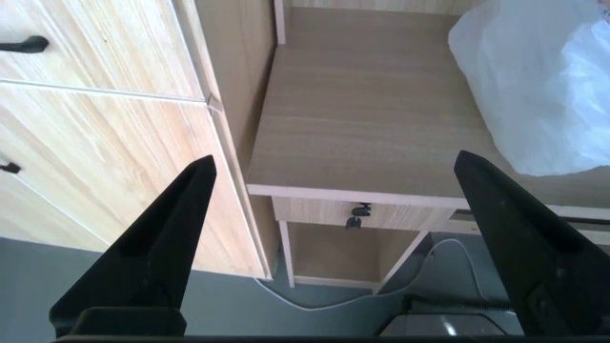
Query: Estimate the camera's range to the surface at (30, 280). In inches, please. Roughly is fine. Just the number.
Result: 44
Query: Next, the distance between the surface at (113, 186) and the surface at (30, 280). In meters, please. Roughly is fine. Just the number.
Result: 0.90
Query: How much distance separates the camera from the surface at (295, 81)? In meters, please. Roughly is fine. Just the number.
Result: 0.56
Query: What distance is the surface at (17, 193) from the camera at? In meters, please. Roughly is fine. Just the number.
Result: 0.72
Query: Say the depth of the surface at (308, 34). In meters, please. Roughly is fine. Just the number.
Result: 0.64
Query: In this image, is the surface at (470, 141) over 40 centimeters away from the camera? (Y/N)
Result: Y
